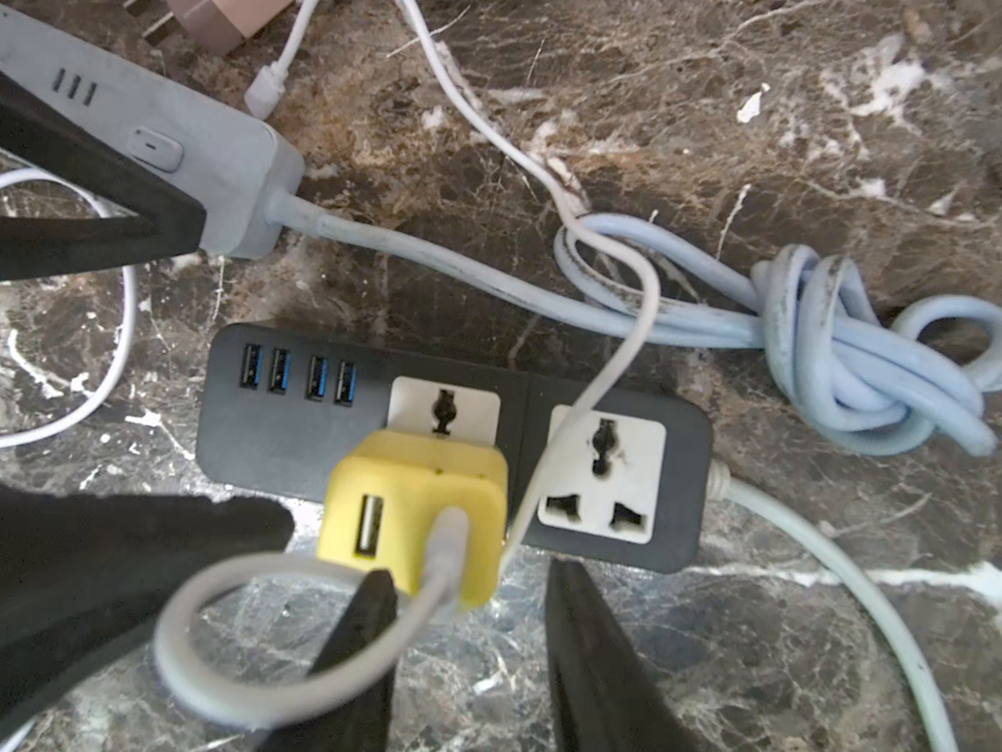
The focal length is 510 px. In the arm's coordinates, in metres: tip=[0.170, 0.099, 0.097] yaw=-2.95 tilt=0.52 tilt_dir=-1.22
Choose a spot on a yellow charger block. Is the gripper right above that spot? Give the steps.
Yellow charger block: at (403, 476)
Going straight down, the gripper lands at: (481, 562)
Gap right in the image ≈ -0.018 m
Gap up in the image ≈ 0.015 m
Image right, in the arm's axes = (cos(yaw), sin(yaw)) = (cos(-2.95), sin(-2.95)) = (-0.982, -0.190)
Image up, in the arm's axes = (-sin(yaw), cos(yaw)) = (0.190, -0.982)
Move = gap right × image right + gap up × image up = -0.018 × (-0.982, -0.190) + 0.015 × (0.190, -0.982) = (0.021, -0.011) m
New position = tip + move = (0.170, 0.099) + (0.021, -0.011) = (0.191, 0.088) m
Distance to move = √(0.021² + (-0.011)²) = 0.024 m
Lined up (within 0.02 m)? 0.024 ≥ 0.02, so no
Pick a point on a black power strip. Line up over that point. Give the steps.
Black power strip: at (298, 394)
Going straight down, the gripper lands at: (481, 562)
Gap right in the image ≈ -0.061 m
Gap up in the image ≈ 0.025 m
Image right, in the arm's axes = (cos(yaw), sin(yaw)) = (cos(-2.95), sin(-2.95)) = (-0.982, -0.190)
Image up, in the arm's axes = (-sin(yaw), cos(yaw)) = (0.190, -0.982)
Move = gap right × image right + gap up × image up = -0.061 × (-0.982, -0.190) + 0.025 × (0.190, -0.982) = (0.065, -0.013) m
New position = tip + move = (0.170, 0.099) + (0.065, -0.013) = (0.235, 0.086) m
Distance to move = √(0.065² + (-0.013)²) = 0.066 m
Already lined up (within 0.02 m)? 0.066 ≥ 0.02, so no
